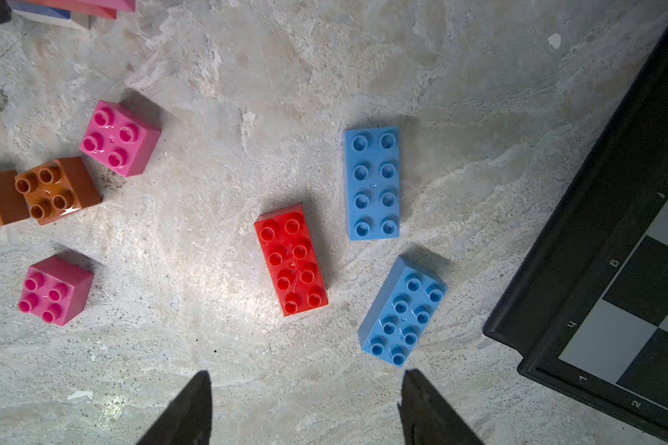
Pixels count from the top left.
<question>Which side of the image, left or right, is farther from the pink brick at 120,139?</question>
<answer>right</answer>
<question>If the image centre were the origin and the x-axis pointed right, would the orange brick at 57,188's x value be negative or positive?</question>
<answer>negative</answer>
